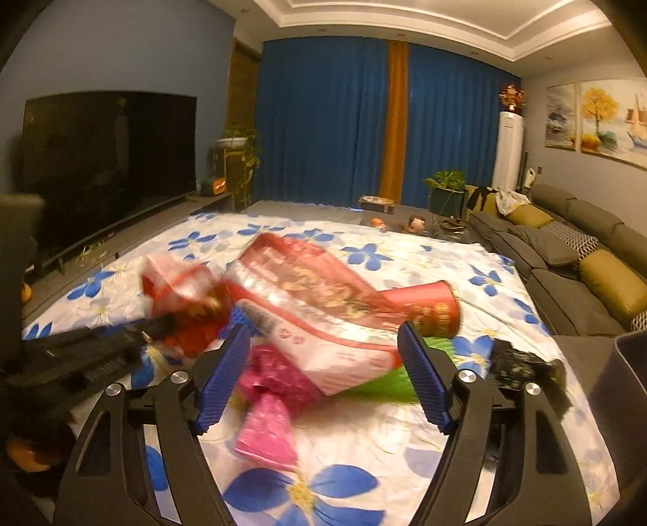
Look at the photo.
- What distance separates the red can at (436, 307) from the camera? Round it.
- 0.2 m
- Using depth, how far is the pink wrapper at (267, 420) from the sheet at (404, 445)? Round it.
- 0.1 m
- Quick one: the sheet at (404, 445) or the surface at (455, 211), which is farther out from the camera?
- the surface at (455, 211)
- Work out how far the surface at (314, 152) is from the camera's viewpoint. Round it.
- 3.0 m
- What's the distance to the surface at (395, 98) from the camera position? Round it.
- 2.5 m
- How much further from the lens than the surface at (121, 155) is the surface at (267, 53)? Round it.
- 1.5 m
- Who's closer to the camera, the surface at (243, 158) or the pink wrapper at (267, 420)?
- the pink wrapper at (267, 420)
